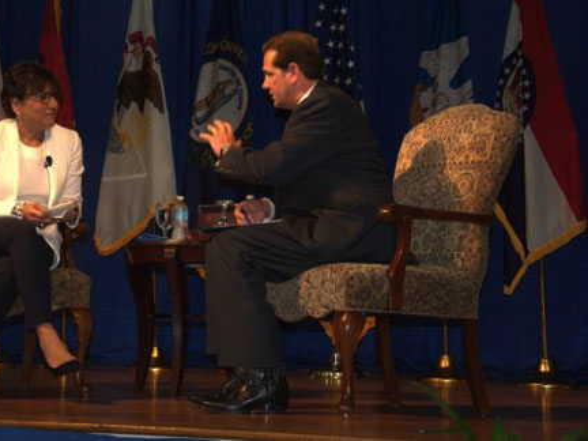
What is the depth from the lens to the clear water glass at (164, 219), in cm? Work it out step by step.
Opposite edges: (165, 204), (165, 237)
True span parallel to the image plane: about 14.1 cm
Span in pixels = 237 - 204 = 33 px
Focal length: about 1010 px
Depth = focal length * true span / span in pixels = 1010 * 14.1 / 33 = 431.5 cm
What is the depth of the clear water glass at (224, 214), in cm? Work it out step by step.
Opposite edges: (224, 199), (224, 226)
True span parallel to the image plane: about 10.6 cm
Span in pixels = 226 - 199 = 27 px
Depth = focal length * true span / span in pixels = 1010 * 10.6 / 27 = 396.5 cm
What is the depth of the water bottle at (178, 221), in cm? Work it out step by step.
Opposite edges: (180, 196), (179, 240)
True span parallel to the image plane: about 18.5 cm
Span in pixels = sqrt((180 - 179)^2 + (240 - 196)^2) = 44 px
Depth = focal length * true span / span in pixels = 1010 * 18.5 / 44 = 424.7 cm
